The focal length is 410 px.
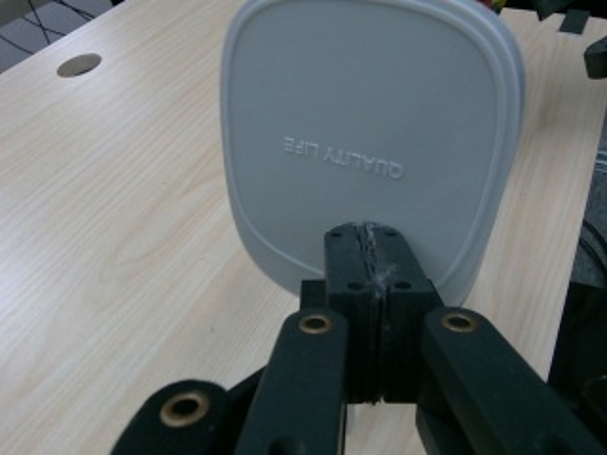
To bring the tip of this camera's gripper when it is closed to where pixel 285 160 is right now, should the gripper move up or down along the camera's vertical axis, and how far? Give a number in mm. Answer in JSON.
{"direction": "up", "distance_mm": 27}

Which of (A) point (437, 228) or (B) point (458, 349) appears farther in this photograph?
(A) point (437, 228)

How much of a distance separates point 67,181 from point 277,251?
0.271 metres

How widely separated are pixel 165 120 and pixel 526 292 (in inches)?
12.68

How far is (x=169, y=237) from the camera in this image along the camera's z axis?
28.7 cm

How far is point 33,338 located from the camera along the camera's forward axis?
25.2cm

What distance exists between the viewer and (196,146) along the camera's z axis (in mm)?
348

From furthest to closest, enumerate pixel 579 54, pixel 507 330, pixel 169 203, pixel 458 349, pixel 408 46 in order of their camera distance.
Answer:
pixel 579 54, pixel 169 203, pixel 507 330, pixel 408 46, pixel 458 349

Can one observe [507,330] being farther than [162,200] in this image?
No

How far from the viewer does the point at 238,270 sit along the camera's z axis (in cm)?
26.1

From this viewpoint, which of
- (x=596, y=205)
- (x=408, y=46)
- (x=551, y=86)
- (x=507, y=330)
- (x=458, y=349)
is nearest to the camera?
(x=458, y=349)

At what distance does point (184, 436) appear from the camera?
5.2 centimetres

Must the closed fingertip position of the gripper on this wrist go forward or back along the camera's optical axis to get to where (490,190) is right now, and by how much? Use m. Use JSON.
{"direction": "back", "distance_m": 0.024}

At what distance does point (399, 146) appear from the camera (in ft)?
0.312

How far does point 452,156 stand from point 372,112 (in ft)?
0.068

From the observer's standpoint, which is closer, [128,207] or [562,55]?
[128,207]

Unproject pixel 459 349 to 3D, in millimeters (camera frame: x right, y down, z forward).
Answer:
(25, 20, 64)

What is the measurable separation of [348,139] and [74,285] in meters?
0.239

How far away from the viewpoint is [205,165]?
33.0cm

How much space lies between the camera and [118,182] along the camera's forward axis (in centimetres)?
33.3

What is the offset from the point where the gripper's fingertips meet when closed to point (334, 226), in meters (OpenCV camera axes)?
(-0.007, -0.008, 0.012)

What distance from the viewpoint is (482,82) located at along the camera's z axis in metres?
0.081

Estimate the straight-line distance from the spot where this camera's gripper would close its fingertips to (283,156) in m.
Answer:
0.037

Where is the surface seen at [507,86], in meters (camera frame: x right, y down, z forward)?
(0.041, -0.028, 0.079)

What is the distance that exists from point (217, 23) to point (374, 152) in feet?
1.543

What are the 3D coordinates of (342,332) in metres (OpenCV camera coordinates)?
(0.007, 0.018, 0.070)

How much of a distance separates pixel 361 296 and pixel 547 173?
0.253 meters
